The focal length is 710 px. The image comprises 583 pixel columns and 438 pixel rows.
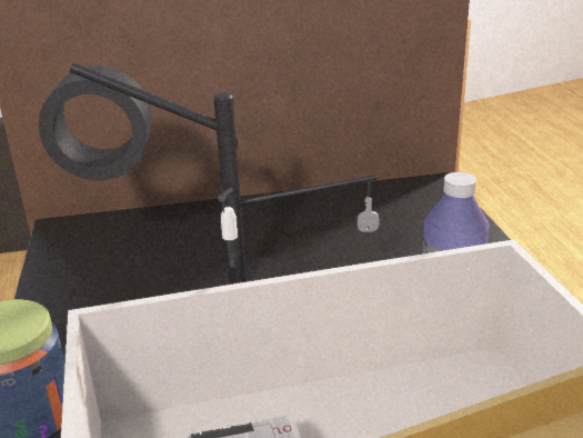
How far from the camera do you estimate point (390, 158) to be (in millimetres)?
1050

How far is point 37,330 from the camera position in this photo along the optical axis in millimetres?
584

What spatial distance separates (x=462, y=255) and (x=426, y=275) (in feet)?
0.120

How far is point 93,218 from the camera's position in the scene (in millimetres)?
985

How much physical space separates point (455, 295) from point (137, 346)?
0.293 m

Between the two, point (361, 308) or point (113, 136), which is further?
point (113, 136)

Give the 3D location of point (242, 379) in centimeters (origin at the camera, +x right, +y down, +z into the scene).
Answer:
(-4.5, 14.7, 64.9)

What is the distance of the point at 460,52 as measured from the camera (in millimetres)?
995

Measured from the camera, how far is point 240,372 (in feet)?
2.115

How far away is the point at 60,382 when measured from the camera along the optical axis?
61.4 cm

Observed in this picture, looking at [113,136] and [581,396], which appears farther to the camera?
[113,136]

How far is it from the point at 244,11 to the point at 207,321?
465 mm

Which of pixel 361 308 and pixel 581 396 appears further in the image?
pixel 361 308

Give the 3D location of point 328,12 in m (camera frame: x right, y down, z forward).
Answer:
(0.048, -0.269, 0.934)

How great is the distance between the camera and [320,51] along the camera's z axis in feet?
3.137

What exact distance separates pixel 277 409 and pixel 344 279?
0.437 ft

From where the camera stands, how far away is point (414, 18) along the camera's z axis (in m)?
0.960
